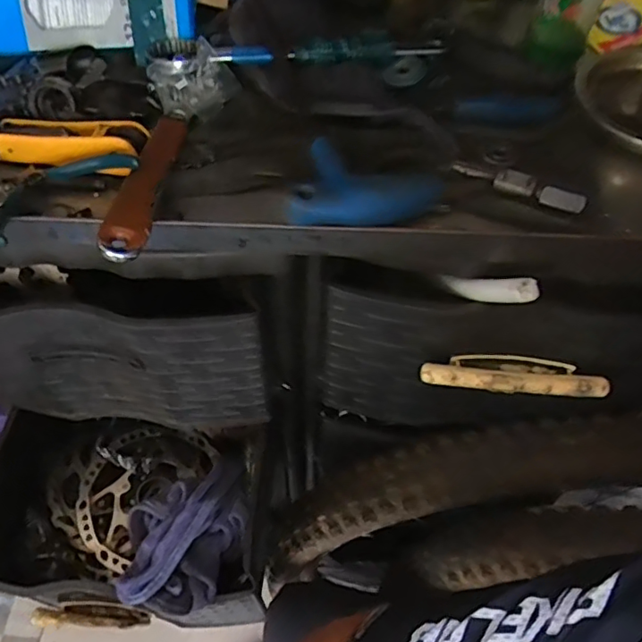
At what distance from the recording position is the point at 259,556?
2.178 feet

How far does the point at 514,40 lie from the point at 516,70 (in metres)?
0.11

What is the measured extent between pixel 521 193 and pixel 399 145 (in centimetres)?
9.3

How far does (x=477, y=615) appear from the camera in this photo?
30.2 cm

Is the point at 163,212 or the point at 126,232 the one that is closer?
the point at 126,232

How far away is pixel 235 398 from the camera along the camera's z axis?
1.643 ft

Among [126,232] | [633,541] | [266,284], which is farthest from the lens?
[633,541]

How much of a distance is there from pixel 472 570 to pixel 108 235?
456 mm

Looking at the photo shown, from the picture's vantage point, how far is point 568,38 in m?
0.49

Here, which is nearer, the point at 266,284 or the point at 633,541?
the point at 266,284

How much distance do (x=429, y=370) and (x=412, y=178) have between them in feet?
0.48

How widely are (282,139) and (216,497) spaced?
1.067 ft

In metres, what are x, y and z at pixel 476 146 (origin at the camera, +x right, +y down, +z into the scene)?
(0.115, -0.130, 0.411)

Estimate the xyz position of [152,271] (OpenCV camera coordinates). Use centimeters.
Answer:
(-12.4, -3.6, 39.4)

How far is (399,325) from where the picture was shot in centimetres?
42.4

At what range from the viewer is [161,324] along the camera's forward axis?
408mm

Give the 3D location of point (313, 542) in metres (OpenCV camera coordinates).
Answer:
(-0.009, 0.229, 0.571)

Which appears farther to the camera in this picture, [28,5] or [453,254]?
[28,5]

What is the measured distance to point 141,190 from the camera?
35.0 centimetres

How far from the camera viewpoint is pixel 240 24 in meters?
0.49

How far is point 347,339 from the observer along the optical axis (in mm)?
456

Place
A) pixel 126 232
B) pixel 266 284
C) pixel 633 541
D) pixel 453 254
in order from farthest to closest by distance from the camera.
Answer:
pixel 633 541 > pixel 266 284 > pixel 453 254 > pixel 126 232
